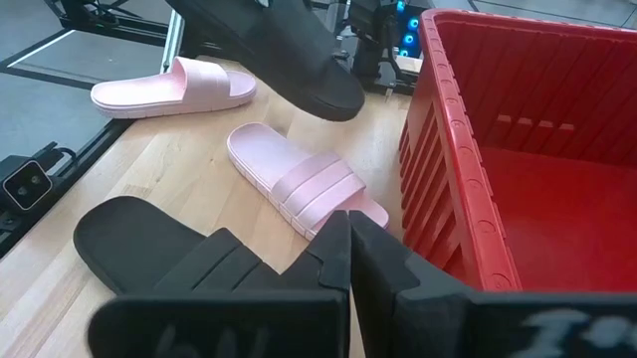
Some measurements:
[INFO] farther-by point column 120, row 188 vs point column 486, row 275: 10.1 in
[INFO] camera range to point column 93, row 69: 84.6 in
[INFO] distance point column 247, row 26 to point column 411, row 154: 9.8 in
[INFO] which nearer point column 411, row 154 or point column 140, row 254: point column 140, row 254
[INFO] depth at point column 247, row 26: 12.2 in
